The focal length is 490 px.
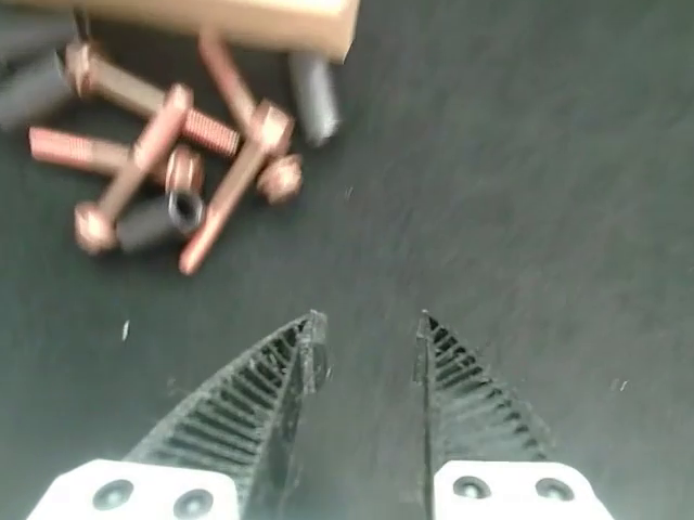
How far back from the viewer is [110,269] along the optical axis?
22.8 cm

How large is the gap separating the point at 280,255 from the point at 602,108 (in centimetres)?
15.7

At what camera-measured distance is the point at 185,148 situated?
22.2 cm

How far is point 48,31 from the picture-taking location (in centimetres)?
20.8

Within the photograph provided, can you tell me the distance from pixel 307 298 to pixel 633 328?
146 millimetres

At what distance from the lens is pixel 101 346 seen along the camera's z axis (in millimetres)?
228

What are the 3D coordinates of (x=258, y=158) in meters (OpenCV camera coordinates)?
(-0.035, -0.040, 0.210)

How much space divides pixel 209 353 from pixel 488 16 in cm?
19.6

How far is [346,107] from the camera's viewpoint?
0.731 ft

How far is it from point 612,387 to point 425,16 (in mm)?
185

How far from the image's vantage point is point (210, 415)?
94 mm

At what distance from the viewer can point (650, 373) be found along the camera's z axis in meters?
0.219

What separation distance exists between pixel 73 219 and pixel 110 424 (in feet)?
0.314

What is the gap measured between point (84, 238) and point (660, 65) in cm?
26.1

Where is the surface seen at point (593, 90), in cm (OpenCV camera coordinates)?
(11.1, -7.1, 21.8)

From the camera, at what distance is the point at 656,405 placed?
0.219m

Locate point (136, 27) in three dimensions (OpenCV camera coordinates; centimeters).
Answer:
(-9.3, -10.2, 22.5)

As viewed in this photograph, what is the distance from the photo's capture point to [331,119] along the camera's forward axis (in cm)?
21.8
